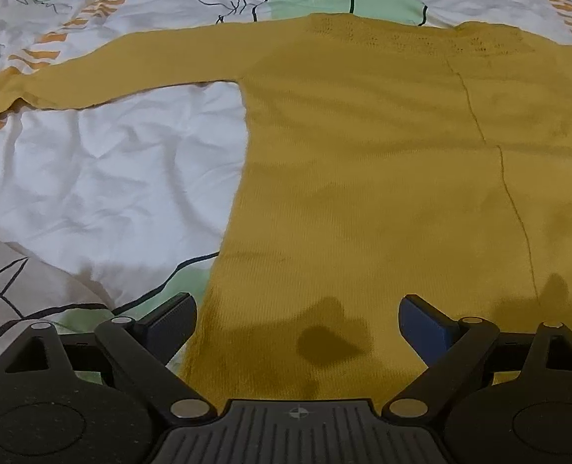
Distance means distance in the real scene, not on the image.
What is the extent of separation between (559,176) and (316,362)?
0.763 feet

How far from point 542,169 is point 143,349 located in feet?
0.955

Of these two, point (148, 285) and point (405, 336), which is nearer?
point (405, 336)

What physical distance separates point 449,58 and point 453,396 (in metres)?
0.358

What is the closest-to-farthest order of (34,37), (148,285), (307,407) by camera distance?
(307,407) → (148,285) → (34,37)

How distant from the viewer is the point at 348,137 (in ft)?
0.890

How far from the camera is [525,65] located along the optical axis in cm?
31.3

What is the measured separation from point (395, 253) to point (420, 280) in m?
0.023

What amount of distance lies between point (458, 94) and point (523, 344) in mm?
279

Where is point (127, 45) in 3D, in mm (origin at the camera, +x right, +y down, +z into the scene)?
(-188, -216, 367)

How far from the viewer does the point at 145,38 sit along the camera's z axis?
1.220ft

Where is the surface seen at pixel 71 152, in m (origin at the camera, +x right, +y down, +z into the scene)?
(-0.197, -0.071, 0.293)

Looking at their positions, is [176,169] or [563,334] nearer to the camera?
[563,334]

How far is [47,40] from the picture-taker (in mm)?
399

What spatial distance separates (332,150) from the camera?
0.871 ft

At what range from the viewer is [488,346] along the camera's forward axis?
80 millimetres

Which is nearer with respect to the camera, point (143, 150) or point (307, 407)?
point (307, 407)

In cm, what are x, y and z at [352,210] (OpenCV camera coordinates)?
(4.2, -1.3, 23.4)

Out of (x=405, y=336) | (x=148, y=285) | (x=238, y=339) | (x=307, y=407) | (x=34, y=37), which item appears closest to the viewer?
(x=307, y=407)

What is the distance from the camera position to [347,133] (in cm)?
27.4

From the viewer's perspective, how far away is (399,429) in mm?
56

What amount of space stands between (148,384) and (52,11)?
731mm

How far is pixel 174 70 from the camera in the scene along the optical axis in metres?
0.336
